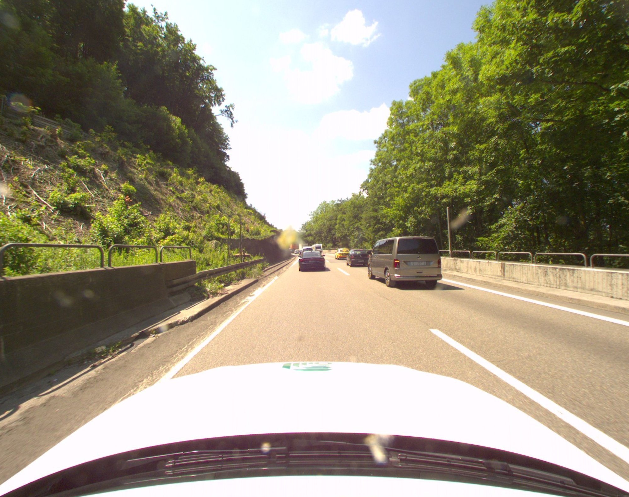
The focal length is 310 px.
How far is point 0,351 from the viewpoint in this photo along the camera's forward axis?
10.6ft

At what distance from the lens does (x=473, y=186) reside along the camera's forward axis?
19137 mm

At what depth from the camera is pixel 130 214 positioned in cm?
1729

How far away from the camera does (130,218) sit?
55.8 ft

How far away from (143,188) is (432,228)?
26.8 metres

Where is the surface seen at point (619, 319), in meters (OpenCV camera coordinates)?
(6.28, 1.45, 6.60)

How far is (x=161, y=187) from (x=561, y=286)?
27948 millimetres

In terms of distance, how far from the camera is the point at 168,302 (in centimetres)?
714

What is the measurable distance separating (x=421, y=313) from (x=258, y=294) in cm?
573

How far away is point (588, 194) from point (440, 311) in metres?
13.9

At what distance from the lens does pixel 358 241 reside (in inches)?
2776

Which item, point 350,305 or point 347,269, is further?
point 347,269

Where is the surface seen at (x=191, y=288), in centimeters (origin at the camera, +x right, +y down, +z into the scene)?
(-365, 115, 890)

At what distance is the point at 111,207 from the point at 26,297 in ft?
57.5

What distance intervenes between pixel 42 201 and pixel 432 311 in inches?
686

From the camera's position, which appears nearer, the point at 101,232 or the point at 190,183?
the point at 101,232

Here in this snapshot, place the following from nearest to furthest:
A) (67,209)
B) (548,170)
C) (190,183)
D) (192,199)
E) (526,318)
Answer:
(526,318) → (67,209) → (548,170) → (192,199) → (190,183)

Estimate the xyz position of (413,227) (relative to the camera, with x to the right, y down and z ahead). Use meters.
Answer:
(10.25, -2.13, 32.38)

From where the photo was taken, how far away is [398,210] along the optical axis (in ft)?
111

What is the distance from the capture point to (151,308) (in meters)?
6.42

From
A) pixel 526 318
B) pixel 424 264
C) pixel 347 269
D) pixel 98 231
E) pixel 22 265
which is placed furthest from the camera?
pixel 347 269

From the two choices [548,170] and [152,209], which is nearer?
[548,170]

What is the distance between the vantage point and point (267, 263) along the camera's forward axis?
1058 inches
